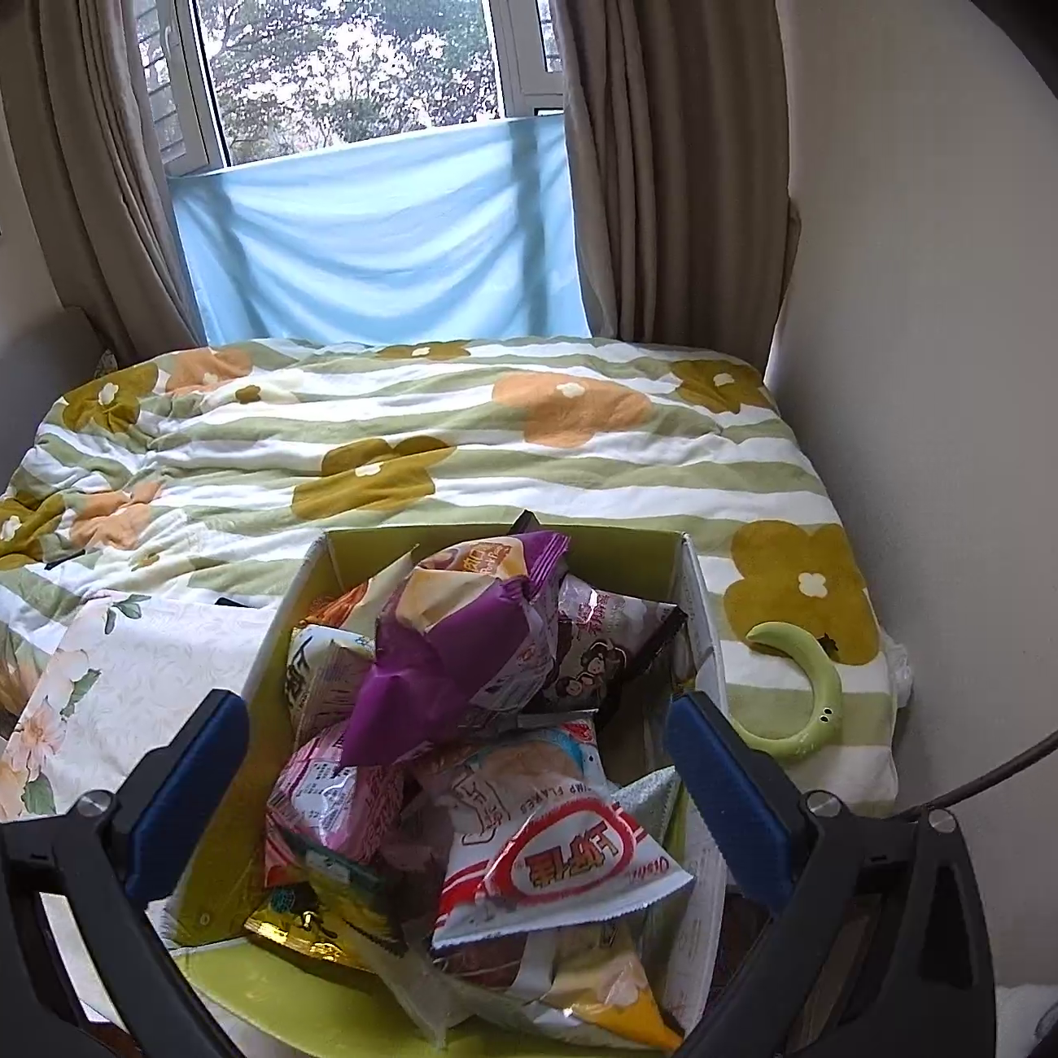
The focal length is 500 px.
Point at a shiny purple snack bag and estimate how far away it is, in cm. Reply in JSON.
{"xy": [468, 630], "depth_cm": 18.2}
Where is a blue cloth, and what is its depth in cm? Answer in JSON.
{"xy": [441, 233], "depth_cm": 120.5}
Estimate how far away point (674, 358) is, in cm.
104.6
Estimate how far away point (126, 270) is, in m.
1.086
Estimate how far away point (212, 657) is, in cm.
43.2
